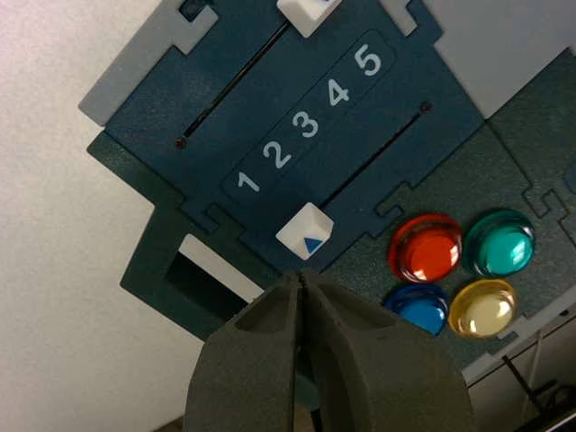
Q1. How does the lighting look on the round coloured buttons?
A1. Light reflects off their shiny surfaces, leaving bright highlights.

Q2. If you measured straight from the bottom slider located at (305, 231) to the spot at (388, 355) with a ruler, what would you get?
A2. 71mm.

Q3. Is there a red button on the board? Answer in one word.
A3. Yes

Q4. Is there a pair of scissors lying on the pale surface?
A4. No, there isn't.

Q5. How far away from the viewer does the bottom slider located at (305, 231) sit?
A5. 142mm.

